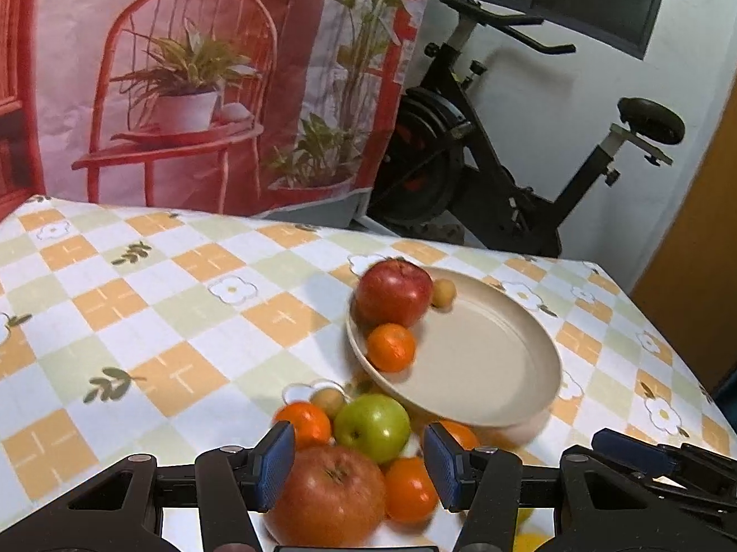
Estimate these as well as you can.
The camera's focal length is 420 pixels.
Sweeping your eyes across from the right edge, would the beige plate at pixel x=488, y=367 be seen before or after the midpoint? before
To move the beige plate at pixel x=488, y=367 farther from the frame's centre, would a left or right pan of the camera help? left
